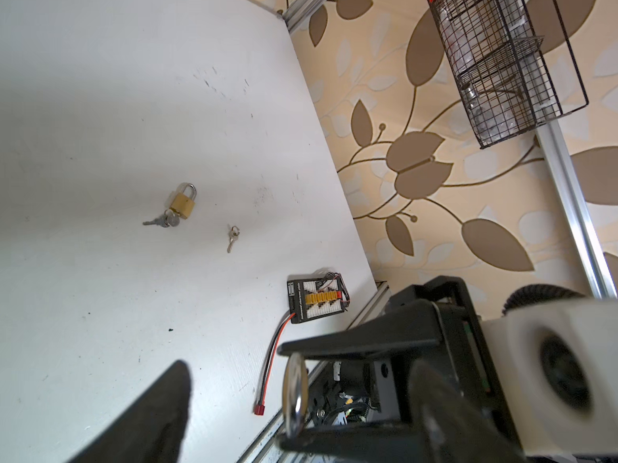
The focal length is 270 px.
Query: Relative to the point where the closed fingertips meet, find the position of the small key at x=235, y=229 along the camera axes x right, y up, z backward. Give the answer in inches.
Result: [-3.9, 1.7, -12.1]
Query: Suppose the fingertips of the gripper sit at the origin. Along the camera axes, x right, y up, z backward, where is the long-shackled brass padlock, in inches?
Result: [-6.1, 3.0, -9.8]
